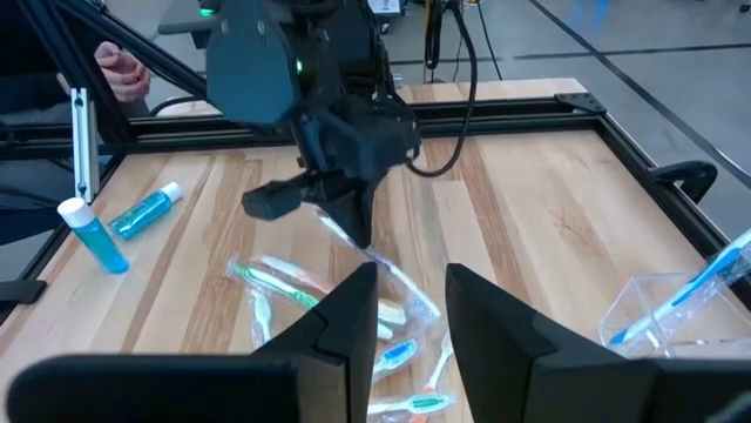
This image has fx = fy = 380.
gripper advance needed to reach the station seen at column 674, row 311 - 16 cm
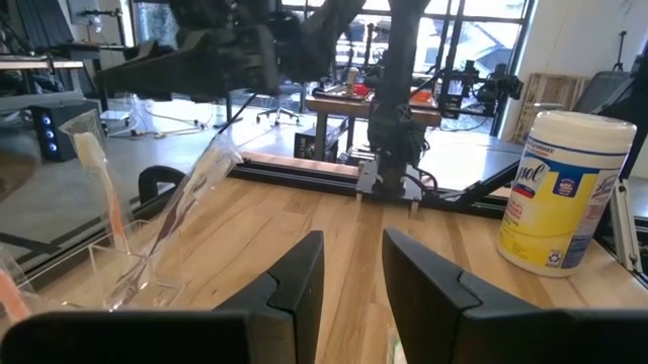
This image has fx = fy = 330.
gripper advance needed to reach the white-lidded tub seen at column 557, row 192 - 28 cm
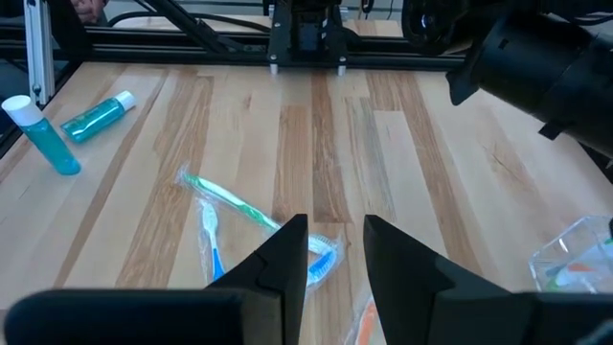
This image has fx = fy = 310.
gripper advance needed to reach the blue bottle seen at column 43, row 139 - 20 cm
